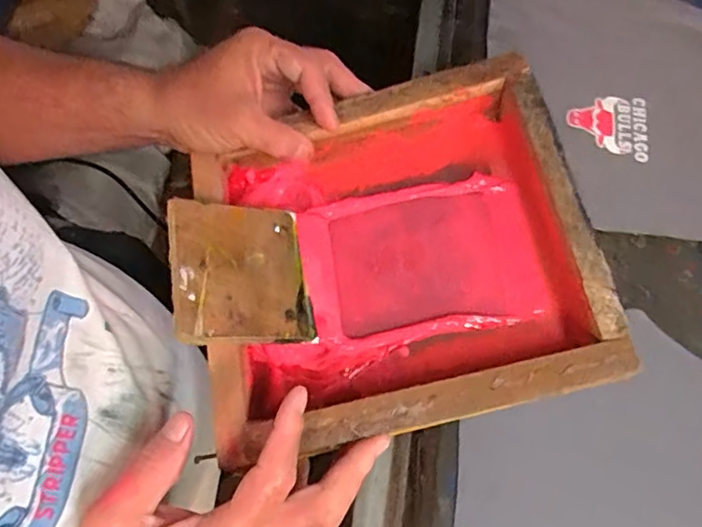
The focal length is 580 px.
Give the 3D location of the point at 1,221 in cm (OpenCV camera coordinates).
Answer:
(-19.0, -2.3, 31.5)

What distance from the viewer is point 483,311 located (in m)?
0.406

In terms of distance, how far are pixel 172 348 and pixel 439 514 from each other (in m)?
0.266

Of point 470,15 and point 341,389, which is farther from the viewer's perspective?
point 470,15

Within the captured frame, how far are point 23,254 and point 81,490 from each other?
0.459ft

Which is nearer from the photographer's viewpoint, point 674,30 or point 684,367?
point 684,367

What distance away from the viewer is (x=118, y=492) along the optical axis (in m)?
0.293

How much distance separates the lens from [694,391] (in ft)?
1.655

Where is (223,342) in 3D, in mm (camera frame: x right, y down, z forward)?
(-82, 51, 373)

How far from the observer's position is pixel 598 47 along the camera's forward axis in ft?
2.284

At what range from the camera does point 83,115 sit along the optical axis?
1.414 ft

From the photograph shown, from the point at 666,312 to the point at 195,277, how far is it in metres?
0.436

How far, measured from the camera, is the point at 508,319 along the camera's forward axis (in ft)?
1.322

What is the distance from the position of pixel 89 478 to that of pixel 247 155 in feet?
0.811

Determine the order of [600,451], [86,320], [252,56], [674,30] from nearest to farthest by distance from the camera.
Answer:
1. [86,320]
2. [252,56]
3. [600,451]
4. [674,30]

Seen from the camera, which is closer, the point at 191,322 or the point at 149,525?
the point at 149,525

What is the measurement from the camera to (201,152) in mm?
433

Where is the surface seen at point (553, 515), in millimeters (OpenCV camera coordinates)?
(172, 214, 492)

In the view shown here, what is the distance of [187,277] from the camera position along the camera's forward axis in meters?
0.373

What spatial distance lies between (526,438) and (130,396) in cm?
33.1

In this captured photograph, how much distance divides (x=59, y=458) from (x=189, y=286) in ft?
0.401

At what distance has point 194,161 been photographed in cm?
43.5

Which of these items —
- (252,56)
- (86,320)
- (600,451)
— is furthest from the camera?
(600,451)
